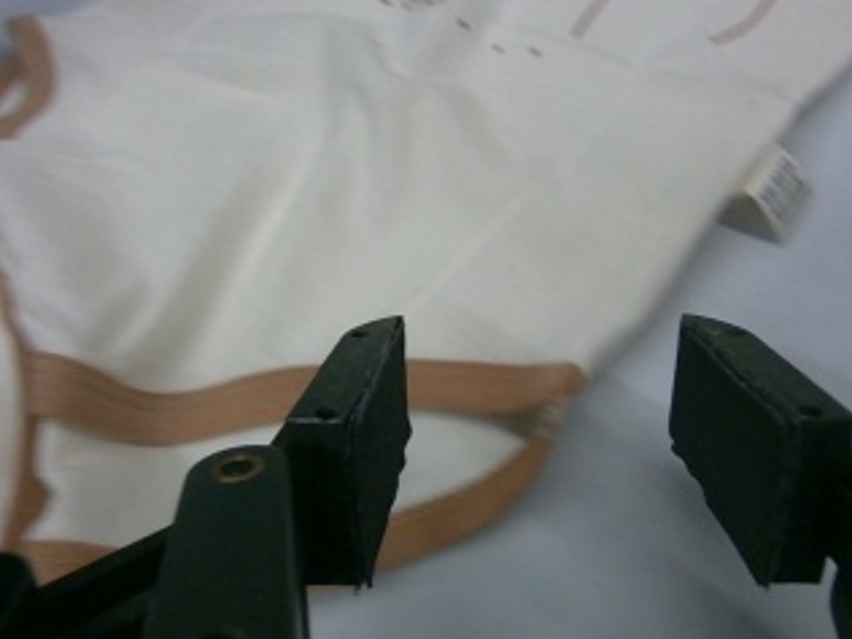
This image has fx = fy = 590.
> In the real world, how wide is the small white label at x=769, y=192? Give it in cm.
Maybe 1.6 centimetres.
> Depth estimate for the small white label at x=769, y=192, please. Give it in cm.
Its depth is about 15.0 centimetres.
